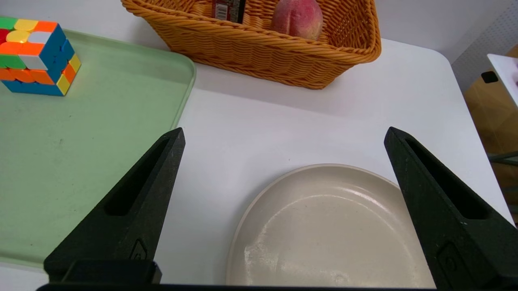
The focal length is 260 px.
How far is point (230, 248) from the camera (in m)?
0.21
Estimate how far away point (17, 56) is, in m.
0.26
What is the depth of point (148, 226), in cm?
8.5
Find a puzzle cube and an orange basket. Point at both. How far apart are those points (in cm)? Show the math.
Puzzle cube: pixel (40, 64), depth ≈ 26.5 cm
Orange basket: pixel (256, 51), depth ≈ 31.5 cm
Gap in the image plane ≈ 22.0 cm
Depth gap = 31.5 - 26.5 = 5.0 cm
Straight-line distance = √(gap in the image plane² + depth gap²) = √(22.0² + 5.0²) = 22.6 cm
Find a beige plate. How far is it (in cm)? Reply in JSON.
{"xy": [326, 233], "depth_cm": 25.5}
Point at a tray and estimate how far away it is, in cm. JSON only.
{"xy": [76, 136], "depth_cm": 27.7}
